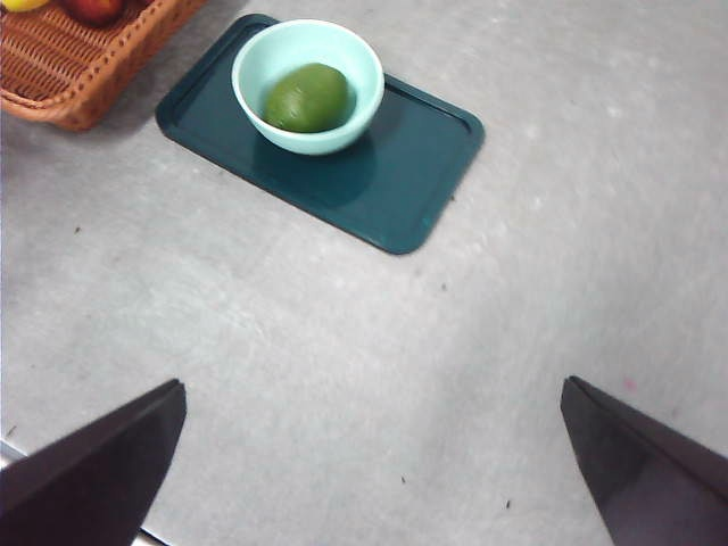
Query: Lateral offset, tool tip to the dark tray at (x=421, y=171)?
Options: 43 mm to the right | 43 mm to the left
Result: 43 mm to the right
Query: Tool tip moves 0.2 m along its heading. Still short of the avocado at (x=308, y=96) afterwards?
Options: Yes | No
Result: Yes
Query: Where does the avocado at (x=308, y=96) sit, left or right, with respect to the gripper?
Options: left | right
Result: left
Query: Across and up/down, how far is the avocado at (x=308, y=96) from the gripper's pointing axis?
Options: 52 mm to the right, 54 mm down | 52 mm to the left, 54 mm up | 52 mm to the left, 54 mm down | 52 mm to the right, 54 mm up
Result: 52 mm to the left, 54 mm up
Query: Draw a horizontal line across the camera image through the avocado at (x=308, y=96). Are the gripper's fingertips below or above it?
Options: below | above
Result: below
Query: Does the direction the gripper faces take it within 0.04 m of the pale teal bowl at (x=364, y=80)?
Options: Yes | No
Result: No
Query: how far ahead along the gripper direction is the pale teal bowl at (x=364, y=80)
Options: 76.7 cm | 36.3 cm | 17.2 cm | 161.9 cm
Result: 36.3 cm
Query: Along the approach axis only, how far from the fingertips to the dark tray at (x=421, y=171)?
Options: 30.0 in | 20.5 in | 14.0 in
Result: 14.0 in
